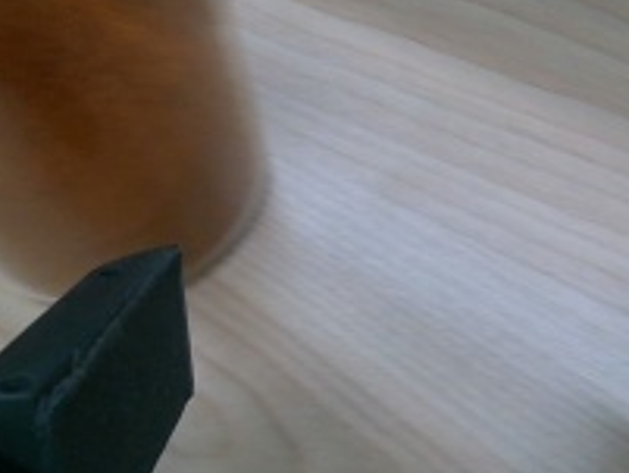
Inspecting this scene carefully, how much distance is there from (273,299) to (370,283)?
1.9cm

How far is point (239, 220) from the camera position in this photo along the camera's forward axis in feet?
0.45

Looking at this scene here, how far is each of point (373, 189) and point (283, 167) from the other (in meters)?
0.02

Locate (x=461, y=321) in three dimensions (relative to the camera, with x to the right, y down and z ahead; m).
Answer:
(0.027, 0.016, 0.124)

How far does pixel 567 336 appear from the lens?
12.0cm

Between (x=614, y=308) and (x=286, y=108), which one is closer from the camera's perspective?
(x=614, y=308)

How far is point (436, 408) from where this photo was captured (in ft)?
0.38

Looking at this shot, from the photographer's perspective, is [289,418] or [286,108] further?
[286,108]

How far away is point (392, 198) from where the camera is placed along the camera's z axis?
0.14 metres

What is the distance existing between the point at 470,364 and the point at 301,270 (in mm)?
36

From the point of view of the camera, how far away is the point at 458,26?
6.33 inches

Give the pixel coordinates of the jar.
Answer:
(70, 92)

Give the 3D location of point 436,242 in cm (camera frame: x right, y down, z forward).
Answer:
(2.4, 0.1, 13.2)

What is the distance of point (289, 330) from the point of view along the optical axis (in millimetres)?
127

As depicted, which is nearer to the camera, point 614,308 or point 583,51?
point 614,308

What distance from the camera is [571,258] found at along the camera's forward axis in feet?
0.41

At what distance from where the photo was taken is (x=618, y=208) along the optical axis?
0.429ft
